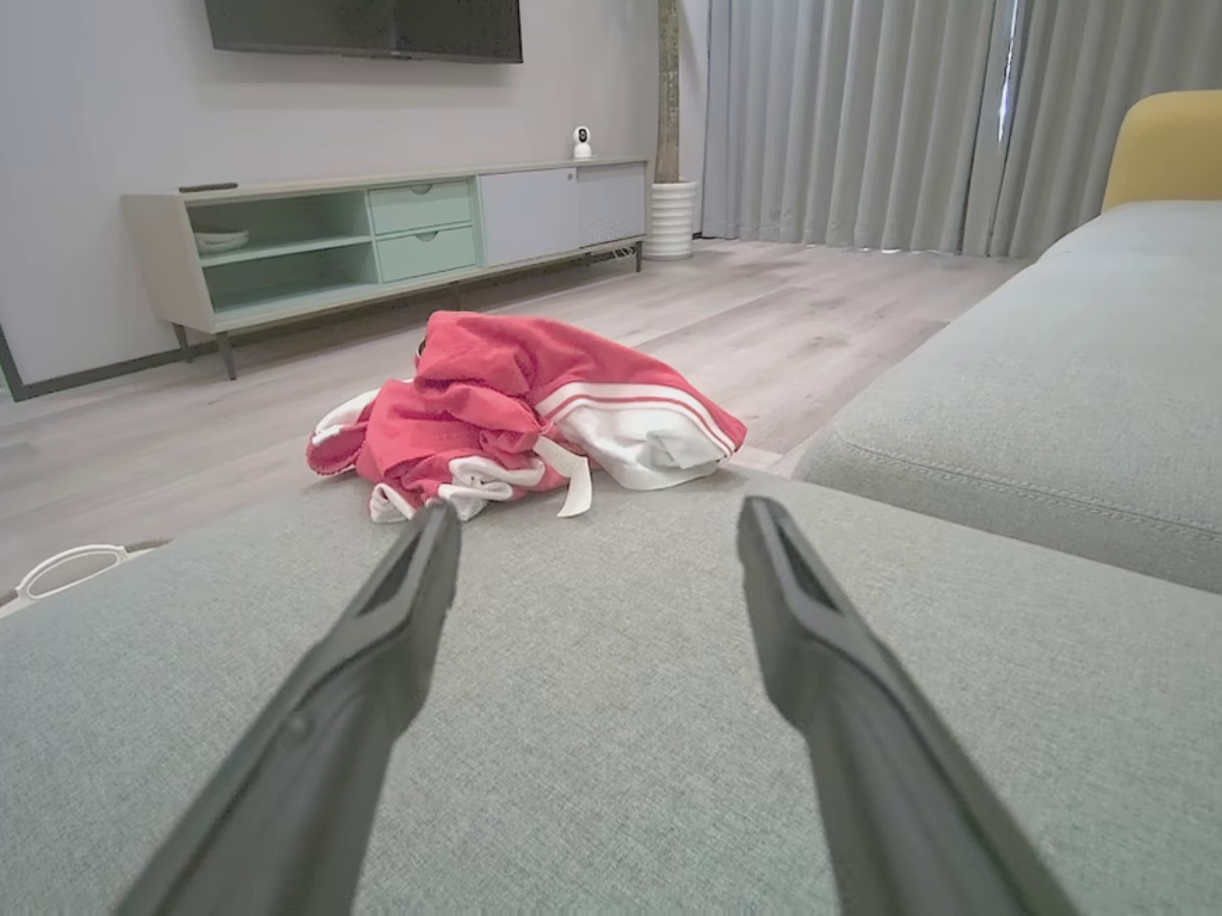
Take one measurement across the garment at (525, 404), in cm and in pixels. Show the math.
Physical span ≈ 11.7 cm
Edges: (524, 317), (527, 494)
Apparent span = √((527 - 524)² + (494 - 317)²) = 177 px
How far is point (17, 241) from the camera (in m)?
1.798
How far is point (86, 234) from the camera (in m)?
1.913
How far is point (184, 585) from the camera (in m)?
0.377
